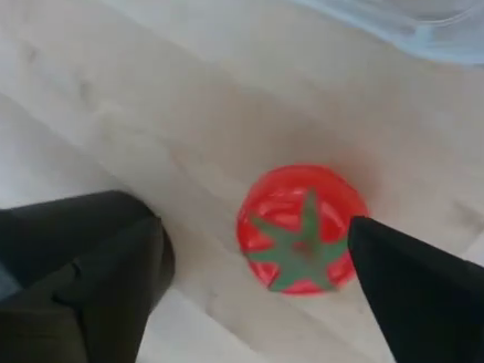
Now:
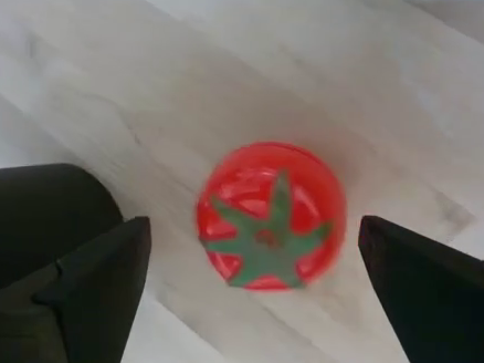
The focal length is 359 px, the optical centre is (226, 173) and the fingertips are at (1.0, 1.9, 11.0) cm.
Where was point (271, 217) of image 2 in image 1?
[303, 229]
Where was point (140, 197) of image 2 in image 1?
[186, 218]
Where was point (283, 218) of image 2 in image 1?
[313, 230]
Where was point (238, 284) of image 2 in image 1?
[277, 290]
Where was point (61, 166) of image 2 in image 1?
[111, 193]
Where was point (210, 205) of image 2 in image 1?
[249, 221]
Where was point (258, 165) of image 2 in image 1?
[288, 185]
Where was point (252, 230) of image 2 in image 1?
[287, 241]
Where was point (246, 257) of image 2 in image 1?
[283, 265]
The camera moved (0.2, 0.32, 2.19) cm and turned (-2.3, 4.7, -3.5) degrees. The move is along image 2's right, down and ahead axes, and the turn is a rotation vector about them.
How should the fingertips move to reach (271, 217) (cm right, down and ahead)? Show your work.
In image 1: (303, 229)
Lens distortion: small
Corrected for the turn = (303, 229) rotated by (2.3, -4.7, 3.5) degrees = (269, 217)
Parallax in x = 269 - 271 = -2 px, too small to triangulate
Depth ≈ 11.5 cm
Right of the camera = (x - centre x) * depth / focal length = (271 - 226) * 11.5 / 359 = 1.4 cm
Down from the camera = (y - centre y) * depth / focal length = (217 - 173) * 11.5 / 359 = 1.4 cm
Offset = (right, down, depth) - fingertips = (1.4, 1.4, 11.5) - (1.0, 1.9, 11.0) = (0.4, -0.5, 0.5) cm
Is that point where the fingertips would close? maybe
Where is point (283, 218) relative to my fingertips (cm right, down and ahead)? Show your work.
In image 1: (313, 230)
Lens distortion: small
Corrected for the turn = (313, 230) rotated by (2.3, -4.7, 3.5) degrees = (279, 219)
Parallax in x = 279 - 283 = -4 px, too small to triangulate
Depth ≈ 11.5 cm
Right of the camera = (x - centre x) * depth / focal length = (283 - 226) * 11.5 / 359 = 1.8 cm
Down from the camera = (y - centre y) * depth / focal length = (218 - 173) * 11.5 / 359 = 1.4 cm
Offset = (right, down, depth) - fingertips = (1.8, 1.4, 11.5) - (1.0, 1.9, 11.0) = (0.8, -0.5, 0.5) cm
Is that point where the fingertips would close? maybe
